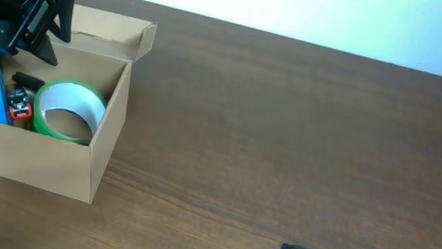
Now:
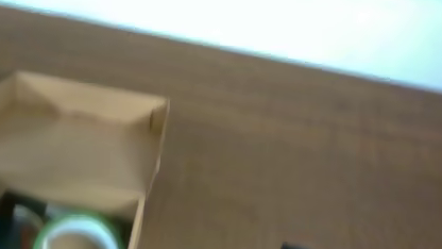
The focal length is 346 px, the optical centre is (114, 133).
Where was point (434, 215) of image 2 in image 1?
[366, 134]
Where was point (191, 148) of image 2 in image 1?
[172, 74]
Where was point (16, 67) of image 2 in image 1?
hidden
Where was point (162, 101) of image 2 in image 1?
[150, 25]
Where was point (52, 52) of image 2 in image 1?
hidden
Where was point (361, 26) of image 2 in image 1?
out of view
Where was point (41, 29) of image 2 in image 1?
out of view
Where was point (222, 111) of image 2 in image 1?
[200, 53]
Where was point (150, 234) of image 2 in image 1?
[132, 124]
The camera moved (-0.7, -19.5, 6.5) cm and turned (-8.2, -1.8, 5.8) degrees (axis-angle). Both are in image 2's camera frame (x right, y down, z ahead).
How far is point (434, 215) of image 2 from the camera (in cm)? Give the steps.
Match in image 1: (366, 134)
Lens distortion: small
With the camera's turn undone = (366, 134) rotated by (8.2, 1.8, -5.8) degrees = (383, 56)
Disparity in y = 56 - 215 = -159 px
Pixels from centre = 56 - 133 = -77 px
Depth = (focal length · move down - pixels from centre · move ahead) / disparity = (346 · (-19.5) - (-77) · 6.5) / (-159) = (-6747 - (-500.5)) / (-159) = -6246.5 / (-159) = 39.3 cm
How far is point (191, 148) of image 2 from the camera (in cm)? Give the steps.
Match in image 1: (172, 74)
Lens distortion: small
With the camera's turn undone = (172, 74) rotated by (8.2, 1.8, -5.8) degrees = (176, 15)
Disparity in y = 15 - 148 = -133 px
Pixels from centre = 15 - 133 = -118 px
Depth = (focal length · move down - pixels from centre · move ahead) / disparity = (346 · (-19.5) - (-118) · 6.5) / (-133) = (-6747 - (-767)) / (-133) = -5980 / (-133) = 45.0 cm
